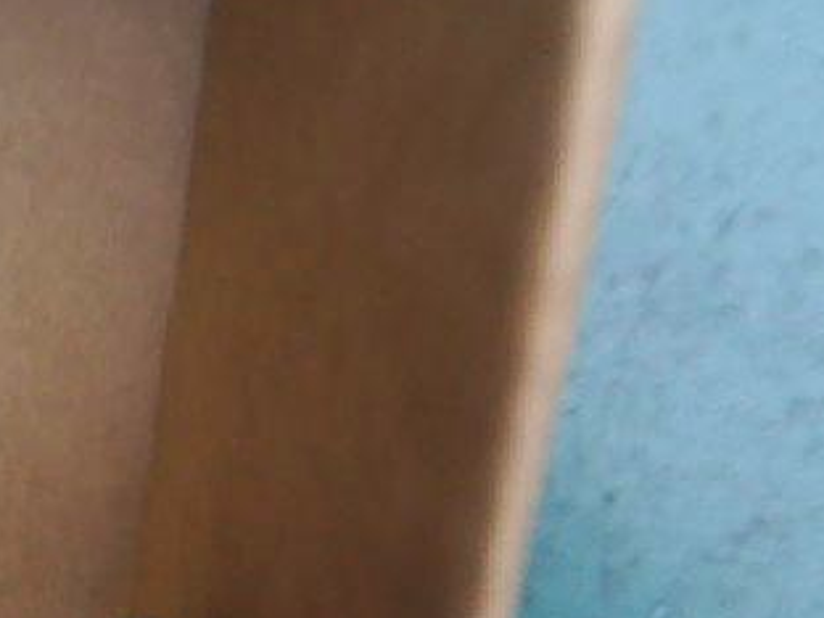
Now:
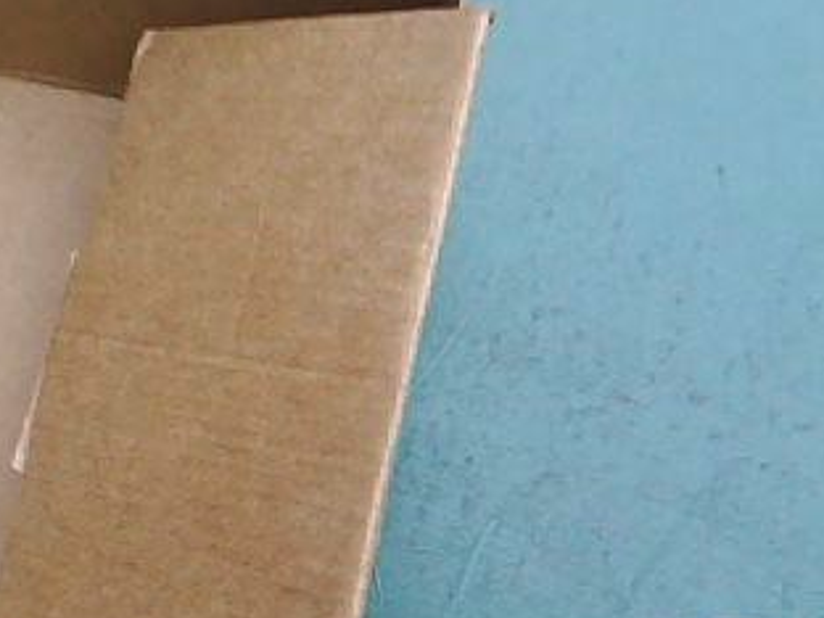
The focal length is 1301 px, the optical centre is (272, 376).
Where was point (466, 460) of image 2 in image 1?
[607, 501]
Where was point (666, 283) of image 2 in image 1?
out of view
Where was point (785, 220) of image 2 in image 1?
out of view
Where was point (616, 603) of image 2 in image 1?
out of view
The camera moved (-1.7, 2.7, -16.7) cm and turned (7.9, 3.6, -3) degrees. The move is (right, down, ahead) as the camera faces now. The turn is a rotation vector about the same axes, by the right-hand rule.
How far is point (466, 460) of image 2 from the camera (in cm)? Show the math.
In image 1: (607, 501)
Lens distortion: small
Without the rotation = (607, 501) rotated by (-7.9, -3.6, 3) degrees = (516, 698)
Shift in y = 698 - 460 = 238 px
Pixels from centre = 698 - 376 = 322 px
Depth = (focal length × move down - pixels from centre × move ahead) / shift = (1301 × 2.7 - 322 × (-16.7)) / 238 = (3512.7 - (-5377.4)) / 238 = 8890.1 / 238 = 37.4 cm
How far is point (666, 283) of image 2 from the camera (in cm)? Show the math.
In image 1: out of view, so can't triangulate
Depth ≈ 38.2 cm
